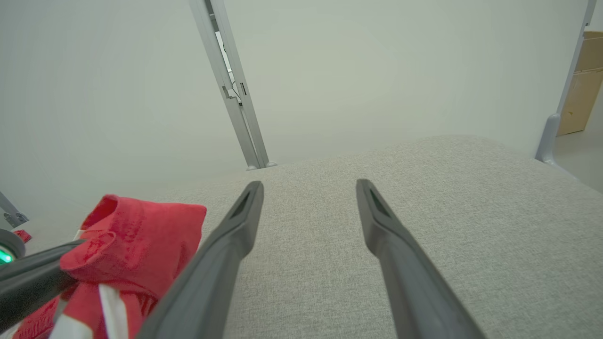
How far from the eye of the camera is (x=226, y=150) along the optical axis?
754 millimetres

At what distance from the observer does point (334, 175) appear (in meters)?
0.385

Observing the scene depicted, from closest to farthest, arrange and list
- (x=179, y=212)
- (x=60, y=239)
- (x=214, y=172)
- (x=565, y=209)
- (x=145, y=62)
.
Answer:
(x=179, y=212) < (x=565, y=209) < (x=60, y=239) < (x=145, y=62) < (x=214, y=172)

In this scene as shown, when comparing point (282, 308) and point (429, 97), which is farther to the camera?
point (429, 97)

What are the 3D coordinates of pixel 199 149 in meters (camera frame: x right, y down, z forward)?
(-0.331, -0.064, 0.749)

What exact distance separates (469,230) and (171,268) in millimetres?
279

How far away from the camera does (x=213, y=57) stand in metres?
0.624

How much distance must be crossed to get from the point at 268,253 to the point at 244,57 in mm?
550

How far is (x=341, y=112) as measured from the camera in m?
0.699

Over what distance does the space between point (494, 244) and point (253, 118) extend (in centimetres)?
63.0

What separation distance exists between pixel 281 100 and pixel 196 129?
0.283 meters

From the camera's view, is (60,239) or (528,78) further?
(528,78)

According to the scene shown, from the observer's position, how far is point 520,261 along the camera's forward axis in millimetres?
202

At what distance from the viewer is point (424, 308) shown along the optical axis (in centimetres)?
5.7

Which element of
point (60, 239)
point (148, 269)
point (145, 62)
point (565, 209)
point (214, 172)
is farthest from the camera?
point (214, 172)

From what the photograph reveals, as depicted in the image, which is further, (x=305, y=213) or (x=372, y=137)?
(x=372, y=137)

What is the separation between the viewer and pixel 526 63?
63.2cm

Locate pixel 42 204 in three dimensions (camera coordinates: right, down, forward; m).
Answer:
(-0.988, 0.135, 0.840)

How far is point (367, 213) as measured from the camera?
9.0 centimetres

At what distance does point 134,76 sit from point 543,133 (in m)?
1.273

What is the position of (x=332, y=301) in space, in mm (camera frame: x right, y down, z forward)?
(27, 117, 205)

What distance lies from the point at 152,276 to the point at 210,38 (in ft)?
2.063

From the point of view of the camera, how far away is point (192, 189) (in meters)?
0.440
